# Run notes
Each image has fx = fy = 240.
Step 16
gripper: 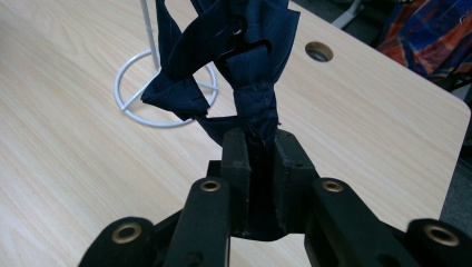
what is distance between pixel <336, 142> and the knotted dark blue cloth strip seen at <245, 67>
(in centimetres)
About 27.9 cm.
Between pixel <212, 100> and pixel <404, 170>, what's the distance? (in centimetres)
~27.6 cm
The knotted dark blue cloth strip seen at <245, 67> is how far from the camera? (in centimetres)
That's 8.8 cm.
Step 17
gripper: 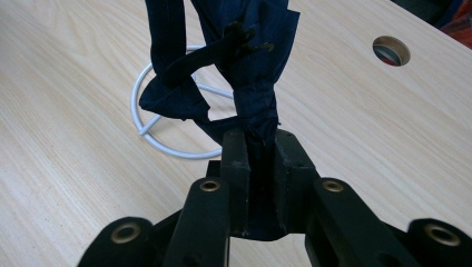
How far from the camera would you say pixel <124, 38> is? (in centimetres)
About 28.7 cm.
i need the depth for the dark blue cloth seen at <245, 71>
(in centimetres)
Approximately 8.9 cm.
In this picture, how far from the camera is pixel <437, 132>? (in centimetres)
Roughly 27.4 cm.
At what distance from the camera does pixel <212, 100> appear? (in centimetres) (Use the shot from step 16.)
Maybe 33.0 cm.
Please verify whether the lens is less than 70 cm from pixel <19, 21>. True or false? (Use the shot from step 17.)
True.
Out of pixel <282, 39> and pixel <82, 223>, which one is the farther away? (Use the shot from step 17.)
That's pixel <82, 223>.
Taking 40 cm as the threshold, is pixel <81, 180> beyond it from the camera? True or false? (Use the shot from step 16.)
False.
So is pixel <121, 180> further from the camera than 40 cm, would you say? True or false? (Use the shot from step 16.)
False.
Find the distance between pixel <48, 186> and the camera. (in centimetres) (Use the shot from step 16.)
25.3 cm, roughly.
